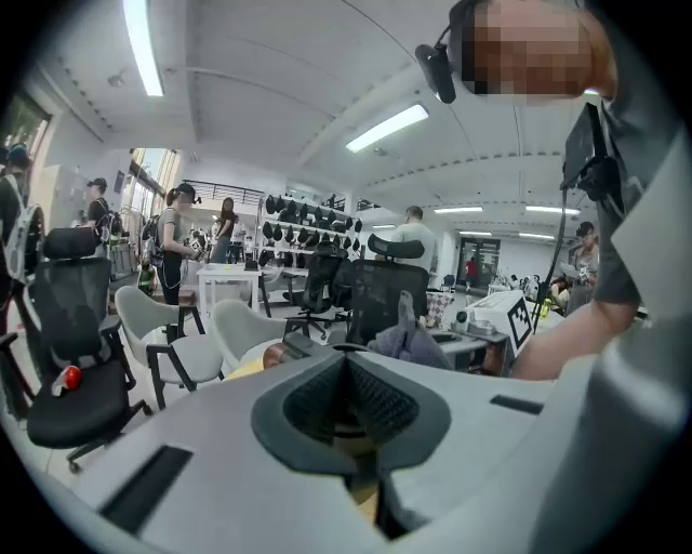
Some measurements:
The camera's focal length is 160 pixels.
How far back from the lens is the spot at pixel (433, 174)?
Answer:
272 cm
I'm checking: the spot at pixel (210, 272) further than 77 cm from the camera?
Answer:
yes
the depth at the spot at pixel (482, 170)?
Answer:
208 cm
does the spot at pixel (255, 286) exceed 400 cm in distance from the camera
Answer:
no
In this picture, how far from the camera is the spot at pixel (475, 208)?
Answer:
301 cm
